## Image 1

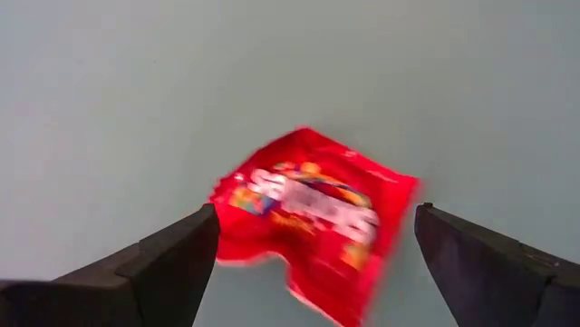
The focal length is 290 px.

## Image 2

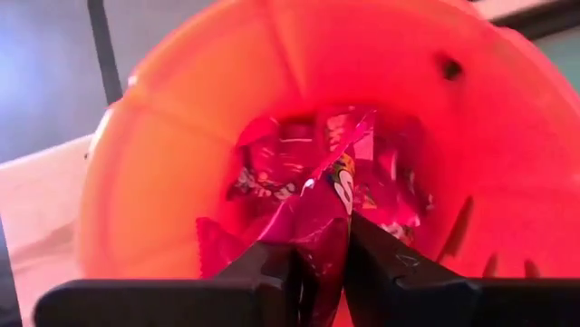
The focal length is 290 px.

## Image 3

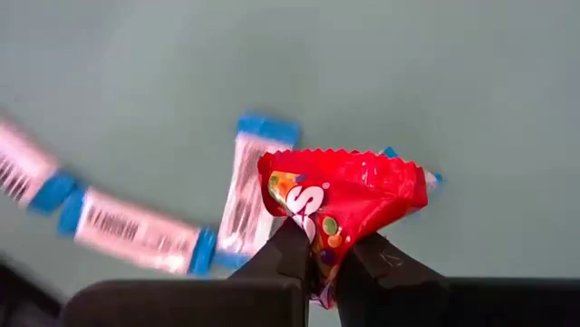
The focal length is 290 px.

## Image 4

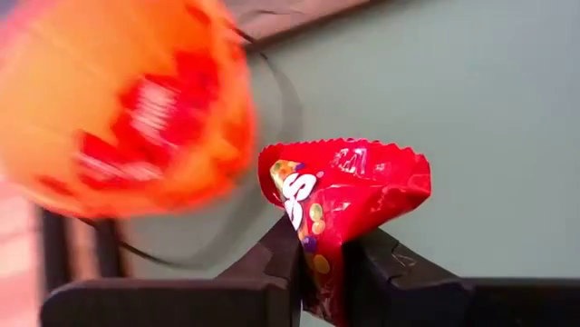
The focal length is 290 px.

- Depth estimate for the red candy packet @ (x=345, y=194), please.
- 7.4 cm
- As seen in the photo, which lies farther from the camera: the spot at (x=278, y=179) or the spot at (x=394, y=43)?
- the spot at (x=394, y=43)
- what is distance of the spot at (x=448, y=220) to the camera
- 27.1 cm
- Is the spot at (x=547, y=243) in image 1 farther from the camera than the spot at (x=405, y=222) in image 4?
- no
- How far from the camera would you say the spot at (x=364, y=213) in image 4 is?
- 7.2 cm
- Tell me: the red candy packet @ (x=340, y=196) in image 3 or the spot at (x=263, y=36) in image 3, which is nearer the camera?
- the red candy packet @ (x=340, y=196) in image 3
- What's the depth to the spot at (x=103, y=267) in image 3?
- 20.1 cm
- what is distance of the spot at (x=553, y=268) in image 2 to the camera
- 10.6 cm
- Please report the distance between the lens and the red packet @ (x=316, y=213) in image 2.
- 8.0 cm
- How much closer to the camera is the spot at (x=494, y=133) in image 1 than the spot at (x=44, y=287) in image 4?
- 13.8 cm
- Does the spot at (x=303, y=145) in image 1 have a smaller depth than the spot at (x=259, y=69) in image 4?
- yes
